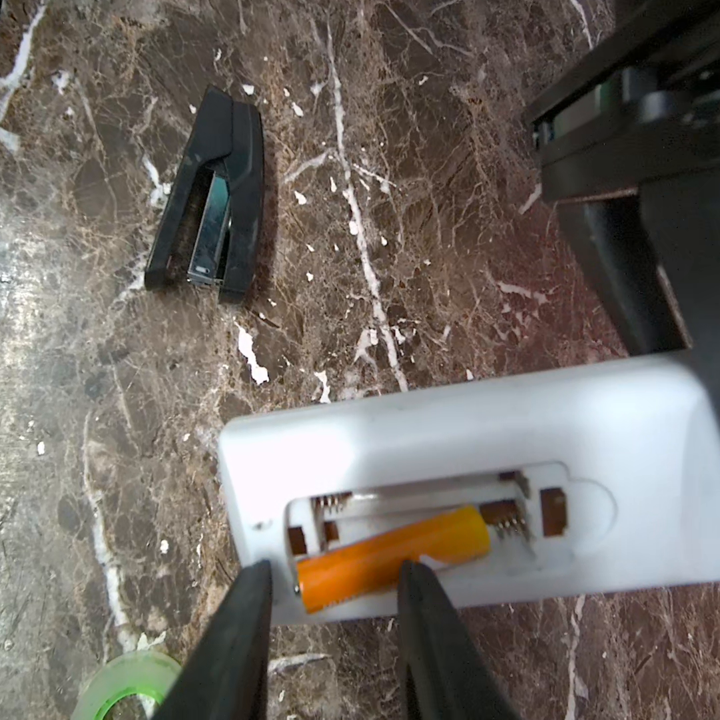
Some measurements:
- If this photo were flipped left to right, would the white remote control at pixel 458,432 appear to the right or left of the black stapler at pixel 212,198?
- left
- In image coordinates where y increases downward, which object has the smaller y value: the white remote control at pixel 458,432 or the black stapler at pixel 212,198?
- the black stapler
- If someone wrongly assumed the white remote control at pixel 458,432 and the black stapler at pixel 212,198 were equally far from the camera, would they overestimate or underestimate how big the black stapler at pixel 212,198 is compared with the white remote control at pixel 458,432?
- underestimate
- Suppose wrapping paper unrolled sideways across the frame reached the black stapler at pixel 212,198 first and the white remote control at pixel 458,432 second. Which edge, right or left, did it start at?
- left
